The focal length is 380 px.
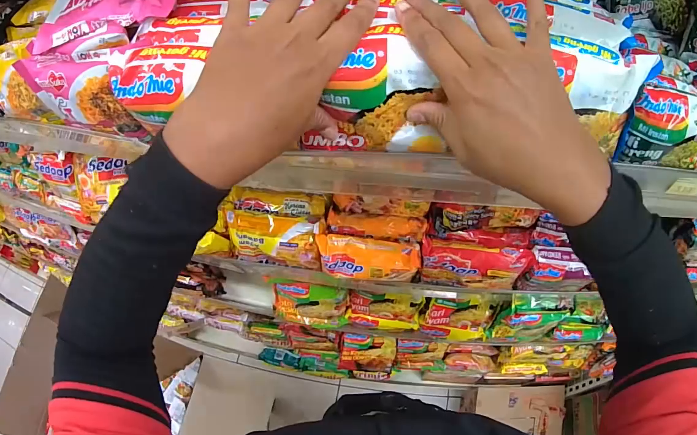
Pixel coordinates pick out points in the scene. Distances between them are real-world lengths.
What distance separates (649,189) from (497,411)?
3.353ft

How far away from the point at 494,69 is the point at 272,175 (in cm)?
23.5

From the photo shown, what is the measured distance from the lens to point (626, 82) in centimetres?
20.0

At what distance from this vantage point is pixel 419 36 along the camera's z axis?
0.684 ft

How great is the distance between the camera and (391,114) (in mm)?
244

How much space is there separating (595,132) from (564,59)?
6.0 cm

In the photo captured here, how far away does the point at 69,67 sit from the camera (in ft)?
0.811

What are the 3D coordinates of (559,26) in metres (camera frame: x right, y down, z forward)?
(0.169, -0.142, 0.233)

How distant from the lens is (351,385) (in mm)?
1357

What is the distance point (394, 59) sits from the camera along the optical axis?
0.718ft

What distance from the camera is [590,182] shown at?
18.0 centimetres

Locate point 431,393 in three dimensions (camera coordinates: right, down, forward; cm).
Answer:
(32.2, 68.7, 131.8)

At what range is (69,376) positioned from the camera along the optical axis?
20.1 centimetres

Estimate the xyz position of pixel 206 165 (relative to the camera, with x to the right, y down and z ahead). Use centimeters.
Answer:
(-7.1, -2.5, 17.8)

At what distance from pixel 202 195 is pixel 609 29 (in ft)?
1.066

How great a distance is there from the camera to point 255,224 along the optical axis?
46.0 cm

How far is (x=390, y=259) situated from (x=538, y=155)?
270 mm
